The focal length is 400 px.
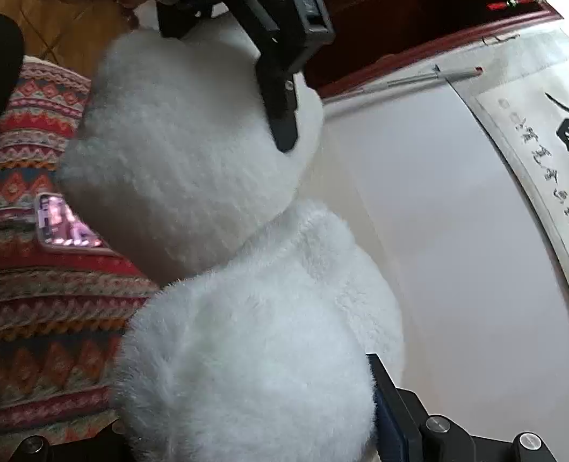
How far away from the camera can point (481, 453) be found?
0.053 m

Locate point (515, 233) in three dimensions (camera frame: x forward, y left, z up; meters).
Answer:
(0.981, -0.761, 0.021)

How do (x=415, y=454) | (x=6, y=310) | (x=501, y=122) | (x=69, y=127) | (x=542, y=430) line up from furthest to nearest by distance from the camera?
(x=501, y=122) > (x=542, y=430) > (x=69, y=127) > (x=6, y=310) > (x=415, y=454)

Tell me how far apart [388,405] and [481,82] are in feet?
4.835

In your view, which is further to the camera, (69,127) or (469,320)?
(469,320)

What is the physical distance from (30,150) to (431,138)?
1193 millimetres

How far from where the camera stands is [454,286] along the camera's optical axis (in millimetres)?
1015

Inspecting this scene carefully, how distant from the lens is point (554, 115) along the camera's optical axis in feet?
3.305

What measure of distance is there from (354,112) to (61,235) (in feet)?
3.738

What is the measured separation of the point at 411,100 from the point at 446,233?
21.48 inches

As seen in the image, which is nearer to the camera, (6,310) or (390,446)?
(390,446)

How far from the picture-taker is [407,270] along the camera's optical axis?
3.562 feet

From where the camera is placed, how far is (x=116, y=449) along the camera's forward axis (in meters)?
0.055

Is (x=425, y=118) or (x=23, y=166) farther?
(x=425, y=118)

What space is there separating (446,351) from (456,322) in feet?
0.325

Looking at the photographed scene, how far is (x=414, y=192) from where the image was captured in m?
1.142

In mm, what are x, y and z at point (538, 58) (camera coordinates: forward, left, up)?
(1075, -1070, 806)

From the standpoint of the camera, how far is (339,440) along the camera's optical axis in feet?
0.213

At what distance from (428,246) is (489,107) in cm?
62.4

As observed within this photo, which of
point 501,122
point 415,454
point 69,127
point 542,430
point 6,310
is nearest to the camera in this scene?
point 415,454

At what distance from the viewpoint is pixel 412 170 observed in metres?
1.162

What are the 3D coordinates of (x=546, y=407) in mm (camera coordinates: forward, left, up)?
(783, -853, -526)

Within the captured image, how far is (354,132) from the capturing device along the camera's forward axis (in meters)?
1.274
